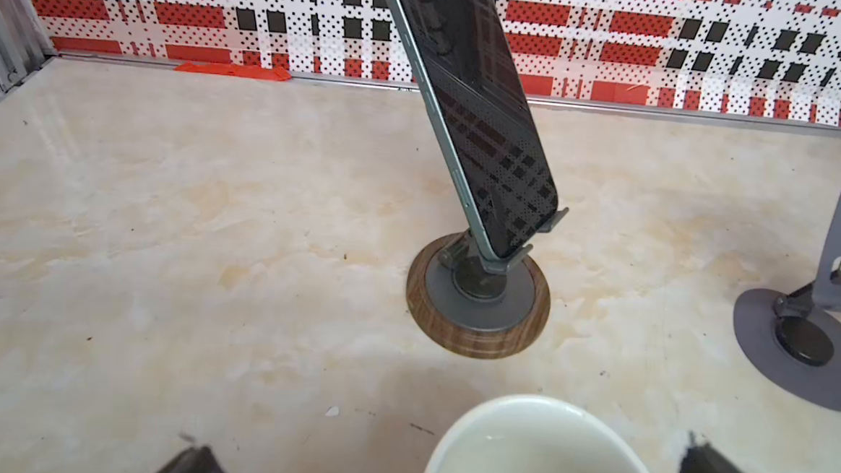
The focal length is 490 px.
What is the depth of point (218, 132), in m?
0.416
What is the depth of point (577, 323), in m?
0.313
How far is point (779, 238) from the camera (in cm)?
39.4
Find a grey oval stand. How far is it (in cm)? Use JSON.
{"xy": [800, 346], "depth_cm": 31.2}
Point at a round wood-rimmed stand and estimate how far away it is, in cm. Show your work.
Position in the image: (482, 313)
Opposite edges: (408, 276), (545, 324)
Size in pixels = sqrt((545 - 408)^2 + (324 - 276)^2) = 145 px
Physical size ≈ 9.1 cm
Distance from the camera = focal length * physical size / size in pixels = 490 * 9.1 / 145 = 30.8 cm
